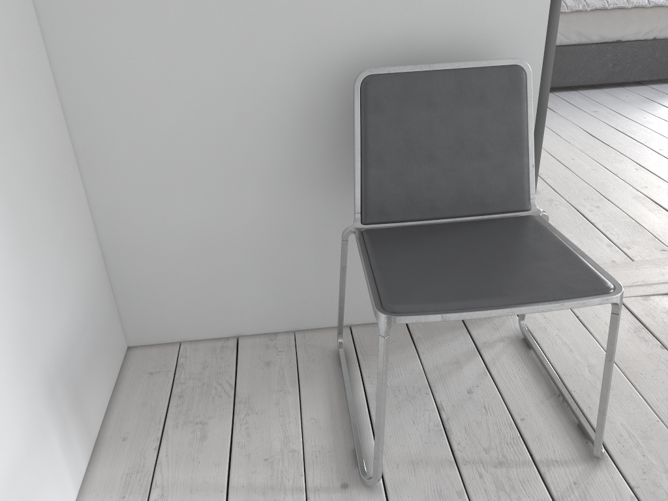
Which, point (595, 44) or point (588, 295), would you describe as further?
point (595, 44)

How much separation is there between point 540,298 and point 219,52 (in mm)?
913

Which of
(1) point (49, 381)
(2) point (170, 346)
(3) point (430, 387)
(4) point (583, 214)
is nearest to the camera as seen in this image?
(1) point (49, 381)

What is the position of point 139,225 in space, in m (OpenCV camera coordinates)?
(-0.53, -0.06, 1.57)

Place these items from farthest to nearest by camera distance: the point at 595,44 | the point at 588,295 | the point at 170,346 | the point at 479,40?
1. the point at 595,44
2. the point at 170,346
3. the point at 479,40
4. the point at 588,295

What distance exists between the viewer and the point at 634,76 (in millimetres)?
4057

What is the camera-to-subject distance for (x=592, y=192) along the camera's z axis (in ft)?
8.46

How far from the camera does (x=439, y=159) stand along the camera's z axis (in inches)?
54.5

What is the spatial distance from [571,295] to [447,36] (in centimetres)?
71

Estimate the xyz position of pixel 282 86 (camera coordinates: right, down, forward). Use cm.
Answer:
(-13, -40, 143)

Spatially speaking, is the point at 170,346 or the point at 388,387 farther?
the point at 170,346

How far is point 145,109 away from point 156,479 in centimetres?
88

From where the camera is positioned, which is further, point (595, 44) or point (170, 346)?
point (595, 44)

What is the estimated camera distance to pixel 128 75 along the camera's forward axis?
1.38 meters

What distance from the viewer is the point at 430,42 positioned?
1.41 m

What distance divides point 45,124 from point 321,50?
0.66 m

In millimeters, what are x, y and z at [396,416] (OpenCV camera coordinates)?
(158, 423, 1455)

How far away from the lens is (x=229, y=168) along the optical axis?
152 centimetres

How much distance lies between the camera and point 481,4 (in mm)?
1384

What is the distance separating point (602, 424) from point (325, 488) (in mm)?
612

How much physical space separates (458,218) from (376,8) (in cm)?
54

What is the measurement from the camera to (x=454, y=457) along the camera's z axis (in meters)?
1.35

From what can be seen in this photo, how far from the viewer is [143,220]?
5.12 ft
